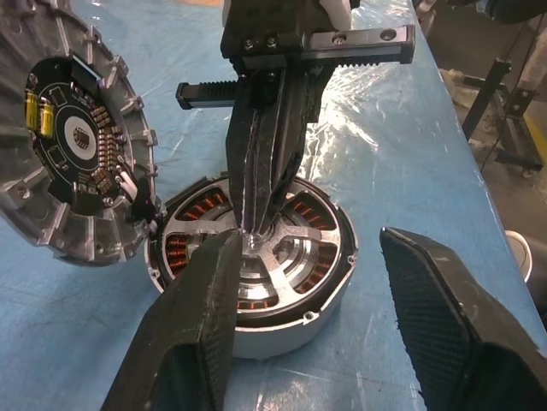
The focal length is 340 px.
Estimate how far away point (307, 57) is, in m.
0.139
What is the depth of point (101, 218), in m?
0.122
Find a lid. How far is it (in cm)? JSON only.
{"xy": [77, 137], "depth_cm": 11.8}
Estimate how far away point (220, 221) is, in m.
0.156
